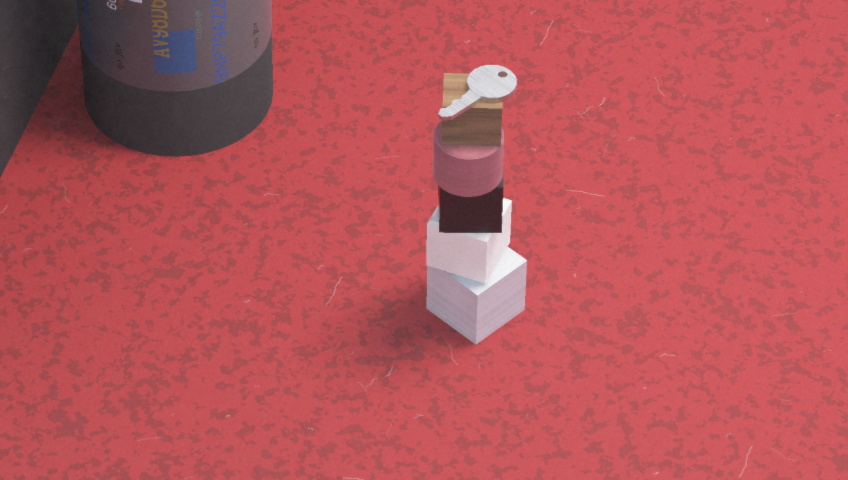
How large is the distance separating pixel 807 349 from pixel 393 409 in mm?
182

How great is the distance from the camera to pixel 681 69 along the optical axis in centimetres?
154.2

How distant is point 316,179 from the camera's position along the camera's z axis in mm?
1486

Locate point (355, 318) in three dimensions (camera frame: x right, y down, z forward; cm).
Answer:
(-3.0, 3.4, 142.3)

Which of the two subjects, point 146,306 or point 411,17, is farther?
point 411,17

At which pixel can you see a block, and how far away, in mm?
(471, 121), 1335 mm

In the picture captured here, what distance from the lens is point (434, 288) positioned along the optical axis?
141.5 centimetres

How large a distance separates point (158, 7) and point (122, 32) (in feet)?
0.084

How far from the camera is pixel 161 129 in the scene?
4.868ft

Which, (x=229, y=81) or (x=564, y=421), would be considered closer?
(x=564, y=421)

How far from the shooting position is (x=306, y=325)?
1.420m

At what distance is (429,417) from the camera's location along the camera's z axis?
1.382m

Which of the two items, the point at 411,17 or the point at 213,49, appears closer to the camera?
the point at 213,49

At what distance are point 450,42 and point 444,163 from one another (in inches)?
8.49

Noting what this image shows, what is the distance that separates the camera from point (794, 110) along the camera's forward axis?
152.3 cm

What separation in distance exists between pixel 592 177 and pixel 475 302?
12.1 cm

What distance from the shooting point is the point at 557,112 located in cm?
152.0

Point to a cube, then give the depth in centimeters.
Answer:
[478, 298], 139.4 centimeters

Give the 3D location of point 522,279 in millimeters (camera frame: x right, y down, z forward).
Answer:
(43, 17, 1413)
